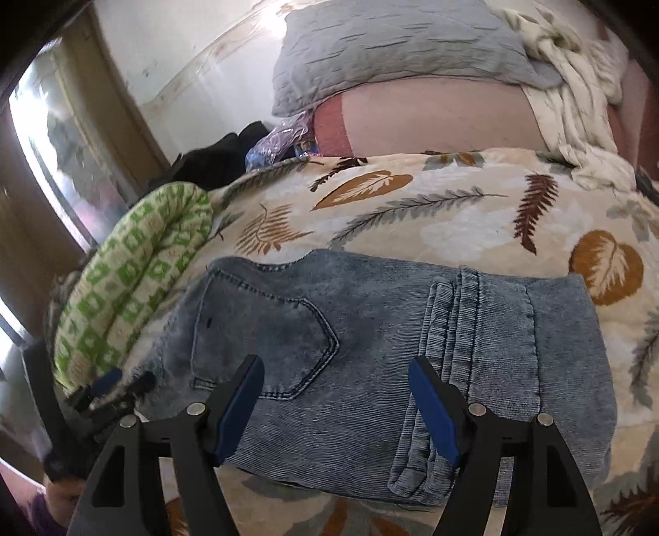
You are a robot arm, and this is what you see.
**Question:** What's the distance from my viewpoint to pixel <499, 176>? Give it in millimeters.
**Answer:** About 319mm from the camera.

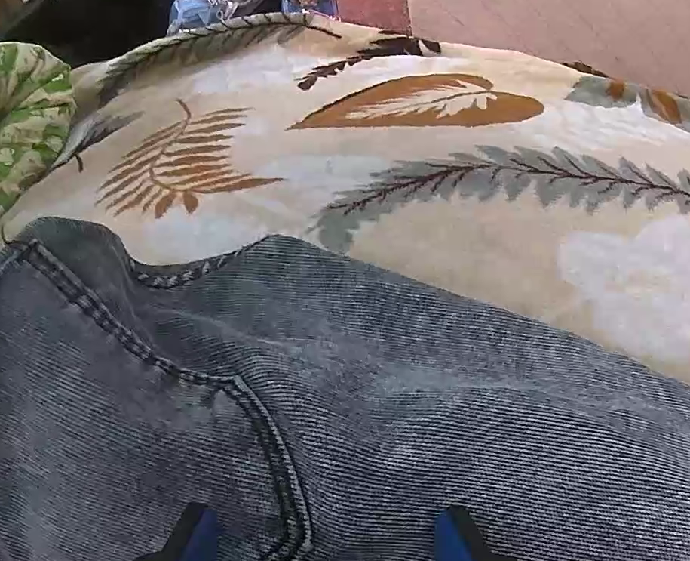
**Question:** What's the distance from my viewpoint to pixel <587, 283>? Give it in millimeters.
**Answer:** About 184mm from the camera.

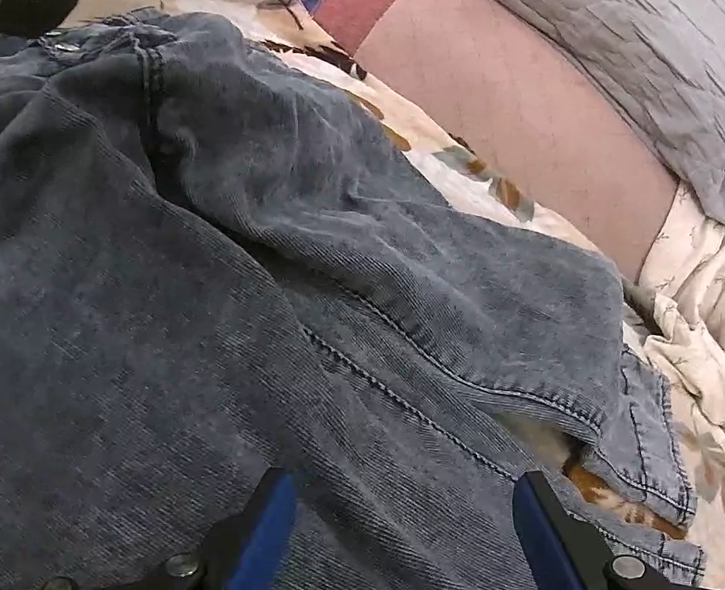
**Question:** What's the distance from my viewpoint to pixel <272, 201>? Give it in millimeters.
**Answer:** About 204mm from the camera.

